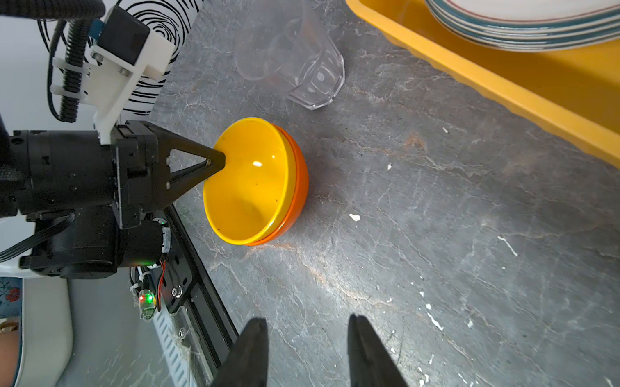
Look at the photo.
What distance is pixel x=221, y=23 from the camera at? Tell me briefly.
Close to 43.9cm.
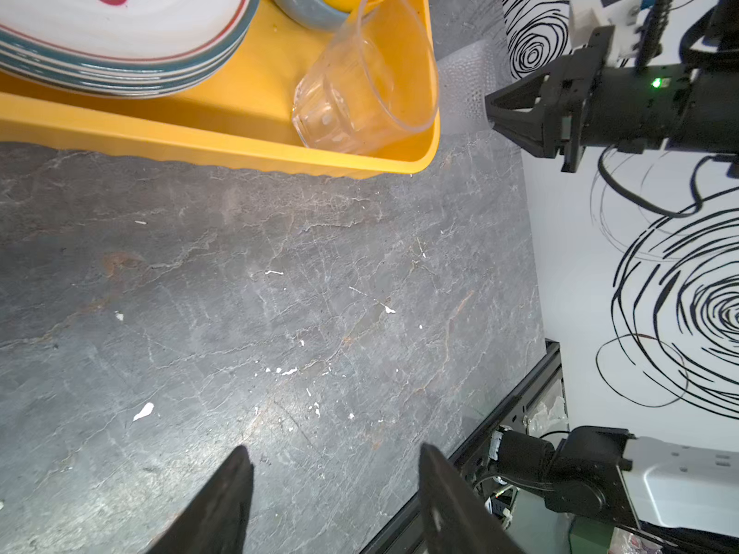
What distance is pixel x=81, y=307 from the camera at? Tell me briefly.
Close to 15.0cm.
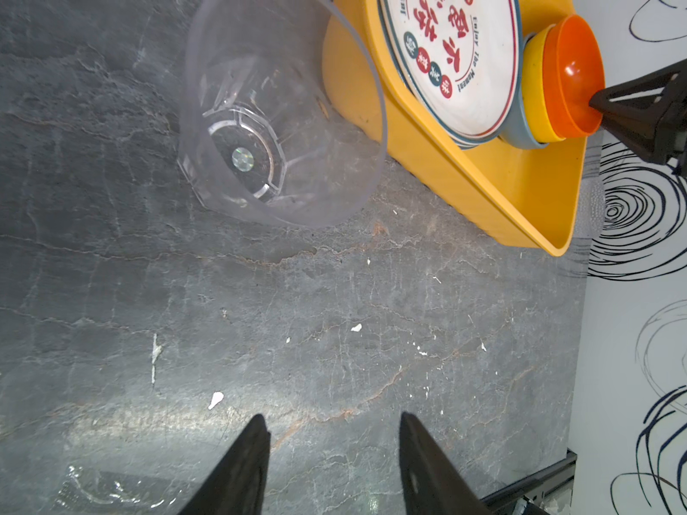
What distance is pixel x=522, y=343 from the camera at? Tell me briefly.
Close to 45.1cm.
